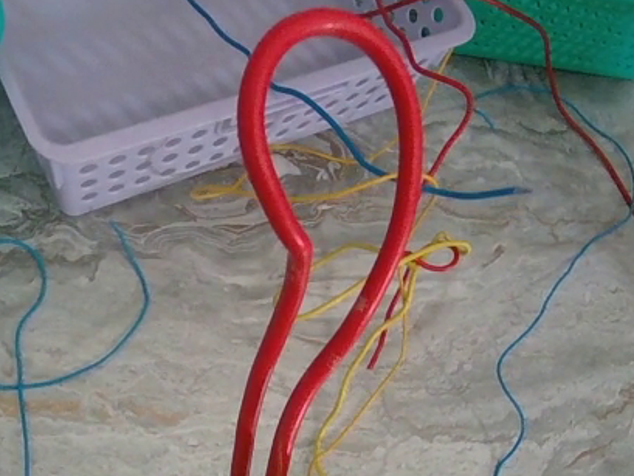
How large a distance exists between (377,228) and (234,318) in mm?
110

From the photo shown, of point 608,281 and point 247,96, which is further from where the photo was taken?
point 608,281

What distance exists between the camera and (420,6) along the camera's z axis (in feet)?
1.272

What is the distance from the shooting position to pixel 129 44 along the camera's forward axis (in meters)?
0.386

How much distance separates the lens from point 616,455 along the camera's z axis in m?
0.368

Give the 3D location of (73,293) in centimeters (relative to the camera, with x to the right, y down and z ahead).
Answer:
(-12.9, 2.9, 31.2)

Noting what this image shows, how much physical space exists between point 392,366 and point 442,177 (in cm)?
13.8

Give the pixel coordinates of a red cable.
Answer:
[317, 19]

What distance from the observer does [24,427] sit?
0.904 ft

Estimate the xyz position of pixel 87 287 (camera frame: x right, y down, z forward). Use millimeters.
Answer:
(-123, 26, 315)

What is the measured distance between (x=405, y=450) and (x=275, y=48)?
0.970ft

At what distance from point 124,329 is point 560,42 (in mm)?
349

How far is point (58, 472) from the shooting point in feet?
0.896

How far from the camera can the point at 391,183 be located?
0.403m

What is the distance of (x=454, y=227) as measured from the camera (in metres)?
0.404

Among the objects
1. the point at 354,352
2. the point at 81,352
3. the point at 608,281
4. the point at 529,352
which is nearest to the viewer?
the point at 81,352

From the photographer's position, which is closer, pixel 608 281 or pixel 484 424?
pixel 484 424

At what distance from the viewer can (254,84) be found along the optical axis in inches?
2.95
